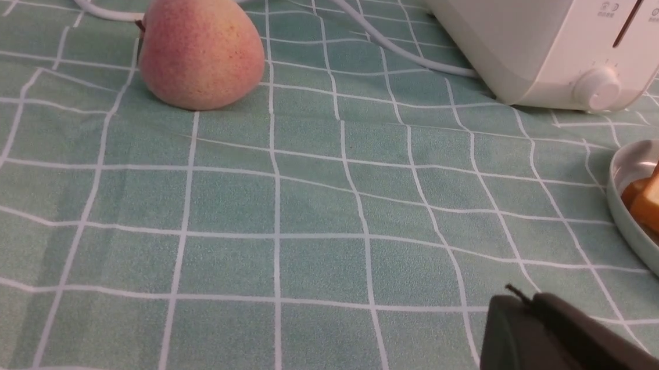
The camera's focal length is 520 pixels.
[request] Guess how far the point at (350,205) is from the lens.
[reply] Maybe 292 mm.
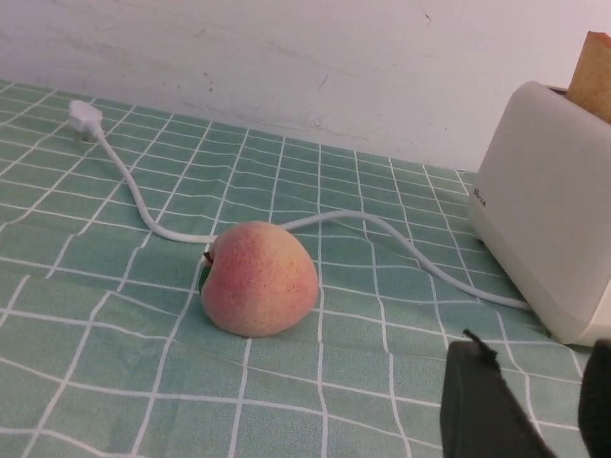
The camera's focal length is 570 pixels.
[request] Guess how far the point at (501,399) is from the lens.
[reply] Maybe 88 mm.
